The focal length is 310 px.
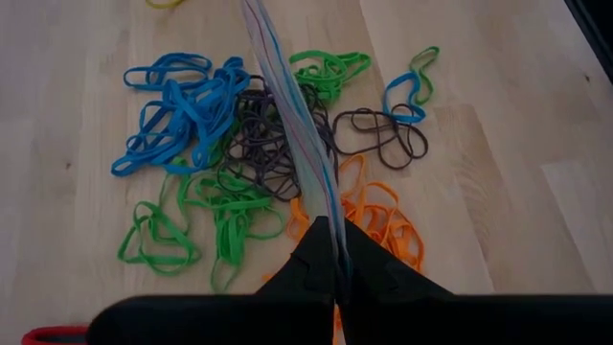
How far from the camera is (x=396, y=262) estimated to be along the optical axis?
2.82 inches

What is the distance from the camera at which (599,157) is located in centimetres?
30.2

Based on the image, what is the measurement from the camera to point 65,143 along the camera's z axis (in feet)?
0.94

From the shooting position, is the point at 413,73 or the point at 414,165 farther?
the point at 413,73

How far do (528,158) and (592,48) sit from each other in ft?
0.56

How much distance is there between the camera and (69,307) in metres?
0.24

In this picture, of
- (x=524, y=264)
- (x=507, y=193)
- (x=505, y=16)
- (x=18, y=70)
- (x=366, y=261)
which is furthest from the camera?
(x=505, y=16)

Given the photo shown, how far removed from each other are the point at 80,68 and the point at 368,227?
32.8 cm

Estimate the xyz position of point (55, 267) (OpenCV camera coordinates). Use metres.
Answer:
(-0.208, 0.076, 0.252)

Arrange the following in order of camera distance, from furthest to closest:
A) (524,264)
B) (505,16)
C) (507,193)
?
1. (505,16)
2. (507,193)
3. (524,264)

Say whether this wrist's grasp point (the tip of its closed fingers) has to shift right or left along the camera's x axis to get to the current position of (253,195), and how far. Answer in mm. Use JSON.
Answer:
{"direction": "left", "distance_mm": 57}

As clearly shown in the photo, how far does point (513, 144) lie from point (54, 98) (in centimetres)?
45.6

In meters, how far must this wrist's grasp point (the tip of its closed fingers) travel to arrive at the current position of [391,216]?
0.17

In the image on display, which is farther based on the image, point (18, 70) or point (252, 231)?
point (18, 70)

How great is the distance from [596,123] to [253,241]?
0.36 m

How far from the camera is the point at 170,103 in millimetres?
286

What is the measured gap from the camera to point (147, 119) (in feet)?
0.96

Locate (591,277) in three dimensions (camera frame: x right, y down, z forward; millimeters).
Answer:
(243, 87, 264)

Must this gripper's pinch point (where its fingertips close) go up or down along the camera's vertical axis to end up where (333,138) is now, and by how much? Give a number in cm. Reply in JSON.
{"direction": "up", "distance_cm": 5.4}

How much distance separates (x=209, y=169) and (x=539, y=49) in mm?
378

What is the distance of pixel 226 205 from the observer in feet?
0.85

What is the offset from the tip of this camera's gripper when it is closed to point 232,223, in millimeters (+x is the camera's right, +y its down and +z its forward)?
(-73, 21, 147)

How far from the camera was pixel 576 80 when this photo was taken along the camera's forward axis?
33.1cm

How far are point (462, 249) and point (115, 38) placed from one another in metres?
0.40

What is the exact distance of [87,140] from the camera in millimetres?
289

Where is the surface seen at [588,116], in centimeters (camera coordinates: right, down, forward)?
(28.9, -6.1, 31.7)

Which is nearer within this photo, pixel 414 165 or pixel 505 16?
pixel 414 165
